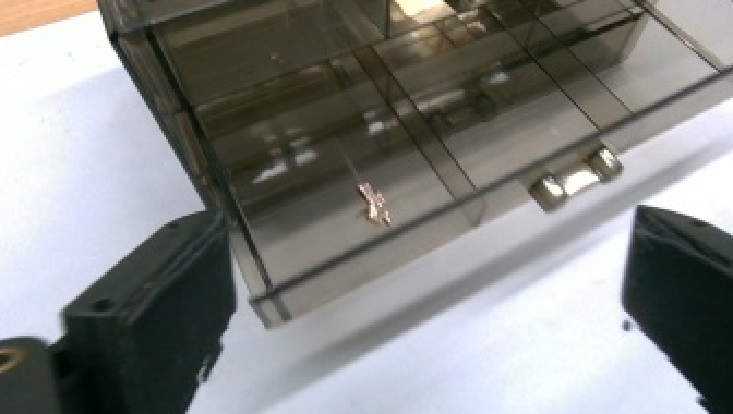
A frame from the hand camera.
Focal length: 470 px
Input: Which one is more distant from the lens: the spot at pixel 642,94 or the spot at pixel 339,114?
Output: spot at pixel 642,94
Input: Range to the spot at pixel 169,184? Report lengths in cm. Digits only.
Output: 22
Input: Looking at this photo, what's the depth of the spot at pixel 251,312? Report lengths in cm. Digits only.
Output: 19
